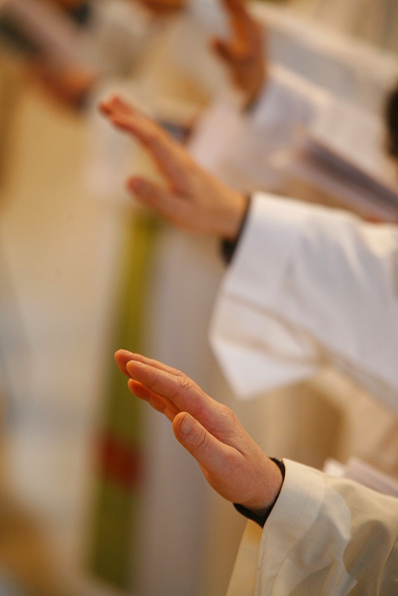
- How far away does the black cuff at (269, 510) sit from the point where this was shot? [meters]
- About 0.661 meters
